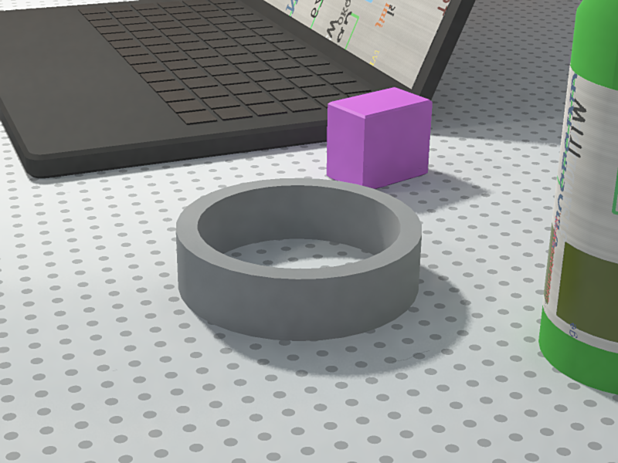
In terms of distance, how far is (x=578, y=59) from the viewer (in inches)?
12.94

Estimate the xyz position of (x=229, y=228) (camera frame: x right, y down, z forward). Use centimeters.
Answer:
(-3.2, -0.1, 43.9)

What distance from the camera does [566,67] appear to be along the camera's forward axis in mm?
694

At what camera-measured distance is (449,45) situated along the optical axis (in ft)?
1.856

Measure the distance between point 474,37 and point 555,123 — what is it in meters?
0.183

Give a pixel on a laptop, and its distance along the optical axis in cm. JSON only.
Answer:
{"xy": [204, 74], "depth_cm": 62.4}

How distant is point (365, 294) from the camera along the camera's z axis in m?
0.377

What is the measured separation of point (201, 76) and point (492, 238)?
9.16 inches

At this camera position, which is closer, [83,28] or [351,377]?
[351,377]

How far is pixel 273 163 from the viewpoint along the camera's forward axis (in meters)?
0.533

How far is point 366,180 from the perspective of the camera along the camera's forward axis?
49.8 centimetres

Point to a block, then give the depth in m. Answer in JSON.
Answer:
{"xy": [378, 138], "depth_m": 0.493}

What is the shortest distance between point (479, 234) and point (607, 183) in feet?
0.447

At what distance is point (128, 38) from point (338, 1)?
136mm

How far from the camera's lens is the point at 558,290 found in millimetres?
355

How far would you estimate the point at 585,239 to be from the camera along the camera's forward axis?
0.338 metres

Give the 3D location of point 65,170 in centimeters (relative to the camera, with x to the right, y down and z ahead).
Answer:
(-11.4, -2.8, 51.2)

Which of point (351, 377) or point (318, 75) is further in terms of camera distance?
point (318, 75)

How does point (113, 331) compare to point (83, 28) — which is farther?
point (83, 28)
